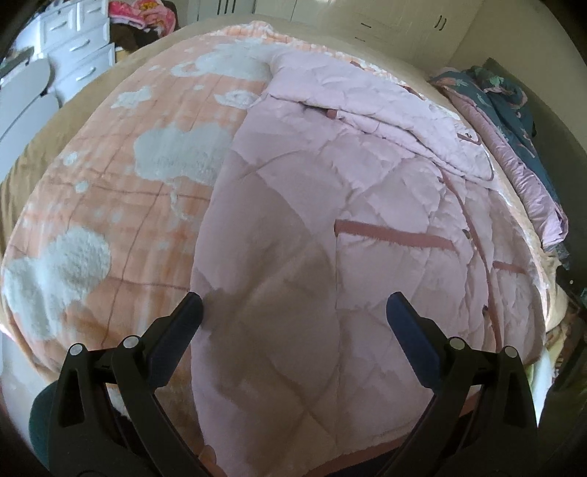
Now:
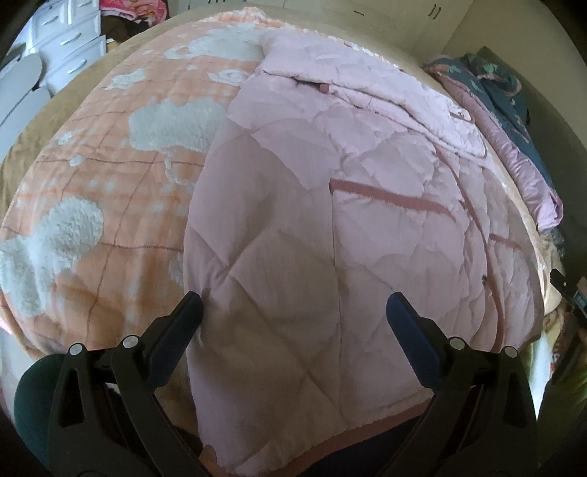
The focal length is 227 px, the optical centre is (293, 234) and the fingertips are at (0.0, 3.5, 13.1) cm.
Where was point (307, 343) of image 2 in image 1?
[308, 383]
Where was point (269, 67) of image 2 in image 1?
[276, 91]
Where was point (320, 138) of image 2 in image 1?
[326, 174]
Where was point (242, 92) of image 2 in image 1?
[248, 119]
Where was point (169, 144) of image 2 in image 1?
[174, 174]
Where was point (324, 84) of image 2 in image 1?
[332, 109]
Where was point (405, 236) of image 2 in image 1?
[408, 277]
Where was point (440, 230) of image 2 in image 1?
[443, 267]
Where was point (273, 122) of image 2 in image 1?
[279, 156]
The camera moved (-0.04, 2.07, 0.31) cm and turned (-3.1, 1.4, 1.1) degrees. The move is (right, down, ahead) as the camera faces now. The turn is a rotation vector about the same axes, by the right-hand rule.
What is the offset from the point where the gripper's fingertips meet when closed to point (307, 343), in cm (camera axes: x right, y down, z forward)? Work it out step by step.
In image 1: (308, 383)
Lens distortion: too large to triangulate
Estimated depth ≈ 10.5 cm
Right of the camera ≈ 0.7 cm
Down from the camera ≈ 5.5 cm
From the fingertips = (right, down, depth) − fingertips = (0.7, 5.5, 10.5) − (0.0, 3.5, 13.1) = (0.7, 2.0, -2.6) cm
Would the fingertips close on that exact spot? maybe
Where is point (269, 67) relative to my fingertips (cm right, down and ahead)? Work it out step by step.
In image 1: (276, 91)
Lens distortion: too large to triangulate
Estimated depth ≈ 22.8 cm
Right of the camera ≈ -3.0 cm
Down from the camera ≈ -21.0 cm
From the fingertips = (right, down, depth) − fingertips = (-3.0, -21.0, 22.8) − (0.0, 3.5, 13.1) = (-3.0, -24.5, 9.7) cm
Would the fingertips close on that exact spot? no
